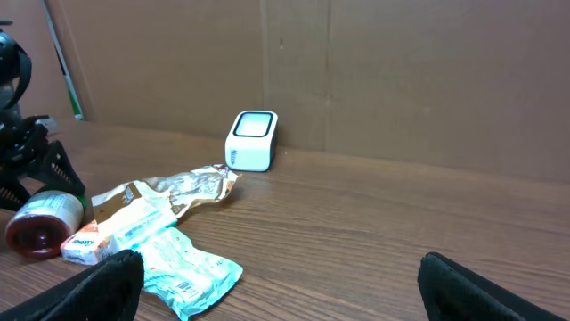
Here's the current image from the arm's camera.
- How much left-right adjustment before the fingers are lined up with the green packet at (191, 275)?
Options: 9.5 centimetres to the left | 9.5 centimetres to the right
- 9.5 centimetres to the left
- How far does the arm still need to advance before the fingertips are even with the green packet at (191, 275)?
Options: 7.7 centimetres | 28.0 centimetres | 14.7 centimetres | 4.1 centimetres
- 14.7 centimetres
